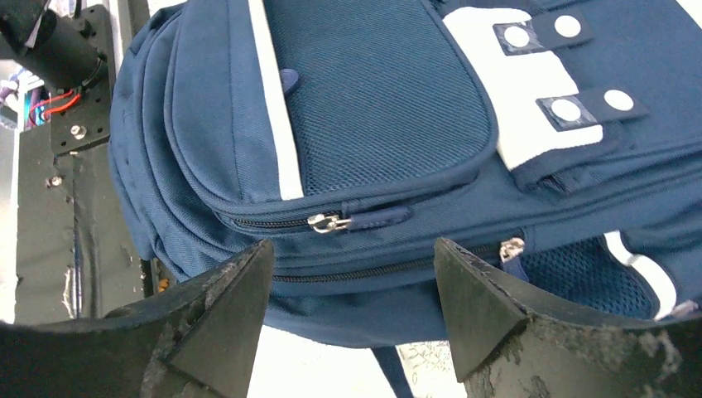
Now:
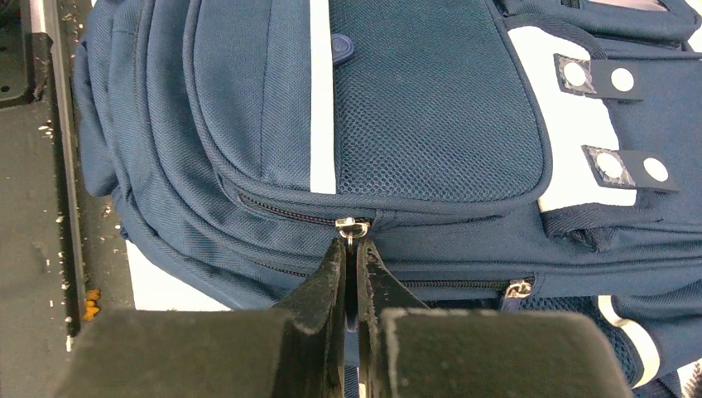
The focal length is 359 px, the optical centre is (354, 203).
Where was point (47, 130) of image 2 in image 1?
hidden
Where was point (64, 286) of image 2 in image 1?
[142, 276]
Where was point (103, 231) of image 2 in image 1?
hidden
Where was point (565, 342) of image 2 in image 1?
on the gripper
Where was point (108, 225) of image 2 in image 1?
hidden
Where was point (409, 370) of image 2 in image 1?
on the gripper
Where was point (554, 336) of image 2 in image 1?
on the gripper
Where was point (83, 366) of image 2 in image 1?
on the gripper
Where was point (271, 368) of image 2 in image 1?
on the gripper
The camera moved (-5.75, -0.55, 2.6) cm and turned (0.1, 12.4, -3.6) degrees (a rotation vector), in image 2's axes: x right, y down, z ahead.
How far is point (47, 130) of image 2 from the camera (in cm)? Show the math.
In image 1: hidden, so can't triangulate
Depth by eye ≈ 27.6 cm
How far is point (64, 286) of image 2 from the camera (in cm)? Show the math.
In image 1: (142, 276)
Lens distortion: small
Without the rotation = (142, 276) rotated by (-0.1, -12.4, 3.6) degrees = (14, 271)
Disparity in x = 14 - 64 = -50 px
Pixels from centre = 14 - 354 = -340 px
Depth = (focal length * move right - pixels from centre * move ahead) / disparity = (359 * (-5.75) - (-340) * 2.6) / (-50) = (-2064.25 - (-884)) / (-50) = -1180.25 / (-50) = 23.6 cm
